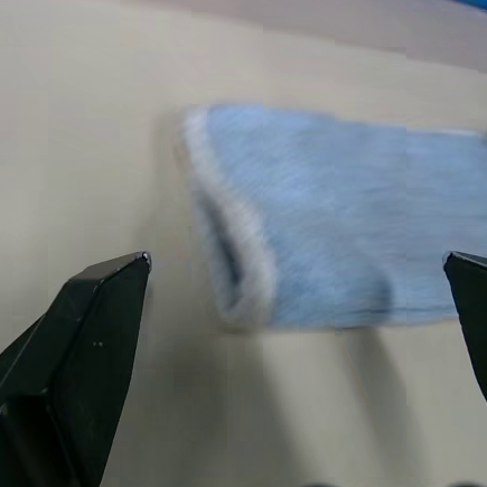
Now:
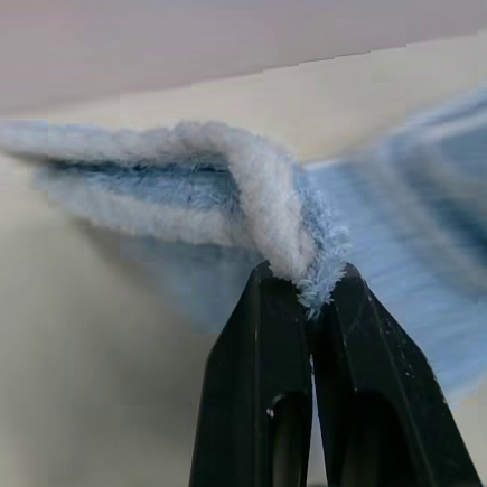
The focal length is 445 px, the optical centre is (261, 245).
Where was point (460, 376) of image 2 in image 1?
out of view
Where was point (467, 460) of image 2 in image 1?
on the gripper
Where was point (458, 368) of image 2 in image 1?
out of view
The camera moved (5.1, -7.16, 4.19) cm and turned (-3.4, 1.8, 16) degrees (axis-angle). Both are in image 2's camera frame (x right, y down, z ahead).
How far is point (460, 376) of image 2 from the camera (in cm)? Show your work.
Same point in image 1: out of view, so can't triangulate
Estimated depth ≈ 16.2 cm
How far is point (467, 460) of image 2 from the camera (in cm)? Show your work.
Same point in image 1: it moves with the camera, so can't triangulate
Estimated depth ≈ 5.7 cm
